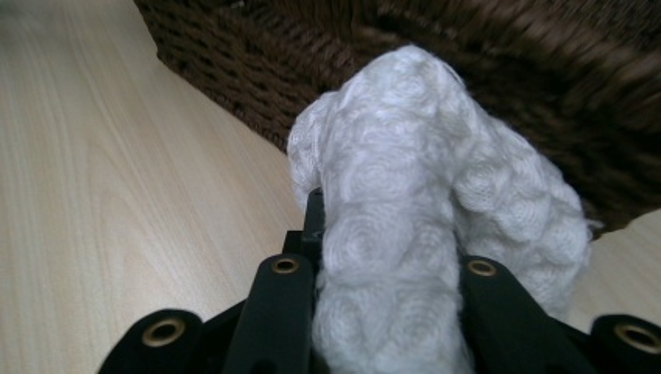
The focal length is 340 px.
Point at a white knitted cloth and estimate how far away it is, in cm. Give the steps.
Location: (441, 187)
Edge pixels: (326, 224), (572, 191)
Size in the image = √((572 - 326)² + (224 - 191)²) = 248 px
True size ≈ 5.7 cm
Depth = focal length × true size / size in the image = 340 × 5.7 / 248 = 7.8 cm
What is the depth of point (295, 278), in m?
0.071
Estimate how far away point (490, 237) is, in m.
0.085
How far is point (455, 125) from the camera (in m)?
0.077
